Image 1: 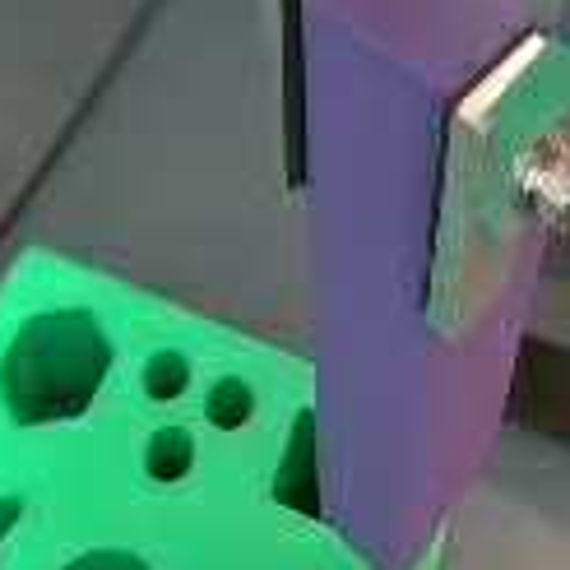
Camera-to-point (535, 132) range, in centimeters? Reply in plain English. Point (535, 132) lies at roughly 10.5 cm from the camera.
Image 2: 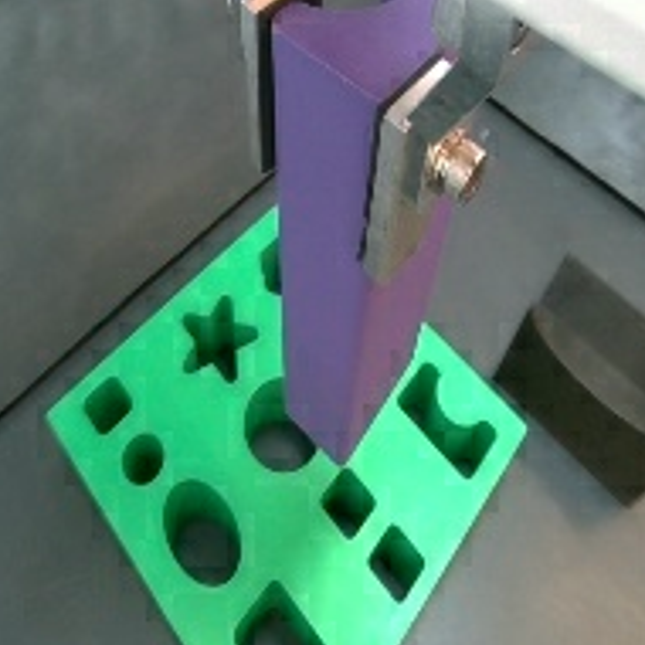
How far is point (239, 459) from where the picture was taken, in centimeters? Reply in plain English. The camera's distance to point (239, 459) comes out to 34.0 cm.
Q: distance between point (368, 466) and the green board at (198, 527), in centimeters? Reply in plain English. The vector from point (368, 466) to the green board at (198, 527) has a length of 12.1 cm.
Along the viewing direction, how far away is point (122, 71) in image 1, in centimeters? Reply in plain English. In camera coordinates, point (122, 71) in image 1 has a depth of 52.4 cm.
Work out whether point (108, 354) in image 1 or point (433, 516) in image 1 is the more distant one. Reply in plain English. Ranking point (108, 354) in image 1 and point (433, 516) in image 1 by depth, the farther comes out as point (108, 354) in image 1.
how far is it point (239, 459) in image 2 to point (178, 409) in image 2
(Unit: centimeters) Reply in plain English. The segment joining point (239, 459) in image 2 and point (178, 409) in image 2 has a length of 5.0 cm.
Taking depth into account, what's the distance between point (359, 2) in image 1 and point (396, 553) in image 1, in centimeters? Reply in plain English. Taking depth into account, point (359, 2) in image 1 and point (396, 553) in image 1 are 13.7 cm apart.
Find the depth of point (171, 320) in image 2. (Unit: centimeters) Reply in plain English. Point (171, 320) in image 2 appears at a camera distance of 38.0 cm.
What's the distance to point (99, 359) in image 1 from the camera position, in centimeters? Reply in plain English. Relative to the camera, point (99, 359) in image 1 sits at a depth of 38.0 cm.
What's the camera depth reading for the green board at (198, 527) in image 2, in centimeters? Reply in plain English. Along the camera's viewing axis, the green board at (198, 527) in image 2 is 36.5 cm out.
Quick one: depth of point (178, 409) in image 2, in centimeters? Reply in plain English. From the lens, point (178, 409) in image 2 is about 35.1 cm away.
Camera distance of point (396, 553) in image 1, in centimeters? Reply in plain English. Seen from the camera, point (396, 553) in image 1 lies at a depth of 22.1 cm.
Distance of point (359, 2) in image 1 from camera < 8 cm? No.
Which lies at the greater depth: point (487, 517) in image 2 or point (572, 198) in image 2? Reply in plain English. Ranking point (487, 517) in image 2 and point (572, 198) in image 2 by depth, the farther comes out as point (572, 198) in image 2.
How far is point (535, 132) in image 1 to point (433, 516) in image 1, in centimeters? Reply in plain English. From point (535, 132) in image 1 to point (433, 516) in image 1 it is 13.7 cm.
